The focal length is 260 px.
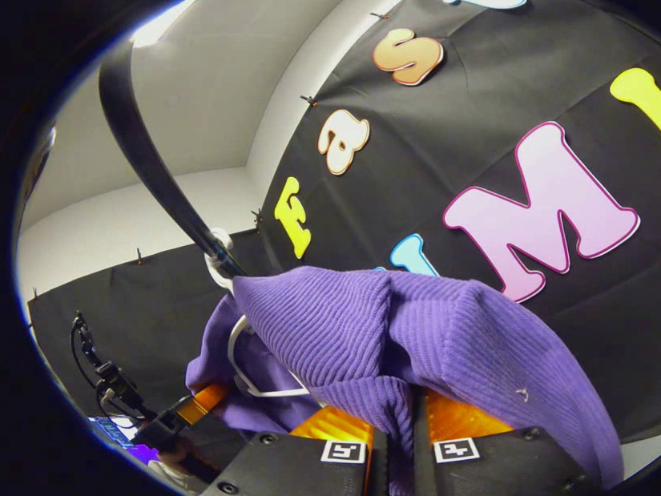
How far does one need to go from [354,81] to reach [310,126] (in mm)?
271

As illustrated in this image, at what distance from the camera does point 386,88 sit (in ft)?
1.905

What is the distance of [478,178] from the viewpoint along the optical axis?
441mm

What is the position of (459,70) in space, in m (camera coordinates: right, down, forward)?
(0.259, -0.483, 0.405)

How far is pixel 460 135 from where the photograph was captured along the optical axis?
0.452 m

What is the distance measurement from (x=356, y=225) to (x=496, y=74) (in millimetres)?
598

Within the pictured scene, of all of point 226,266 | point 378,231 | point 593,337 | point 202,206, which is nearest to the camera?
point 226,266

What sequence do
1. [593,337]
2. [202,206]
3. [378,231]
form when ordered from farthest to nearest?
1. [202,206]
2. [378,231]
3. [593,337]

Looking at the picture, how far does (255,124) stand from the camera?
2.008 metres

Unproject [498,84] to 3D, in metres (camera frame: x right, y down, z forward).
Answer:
(0.316, -0.403, 0.346)

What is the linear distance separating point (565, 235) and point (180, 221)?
547mm

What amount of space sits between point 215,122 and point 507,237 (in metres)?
2.210

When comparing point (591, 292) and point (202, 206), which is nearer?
point (591, 292)

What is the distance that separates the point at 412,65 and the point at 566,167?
1.613ft

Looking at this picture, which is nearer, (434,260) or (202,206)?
(434,260)

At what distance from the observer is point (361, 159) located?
0.694 m

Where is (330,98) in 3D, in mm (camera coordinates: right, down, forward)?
(-37, -599, 779)

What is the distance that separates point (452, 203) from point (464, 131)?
0.188 meters

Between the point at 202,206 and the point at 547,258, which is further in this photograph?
the point at 202,206

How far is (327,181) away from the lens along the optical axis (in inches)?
32.90

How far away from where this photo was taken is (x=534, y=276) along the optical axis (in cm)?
38.3

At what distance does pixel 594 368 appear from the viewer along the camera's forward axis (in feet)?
0.900

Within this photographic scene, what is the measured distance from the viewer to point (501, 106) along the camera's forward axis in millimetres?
360
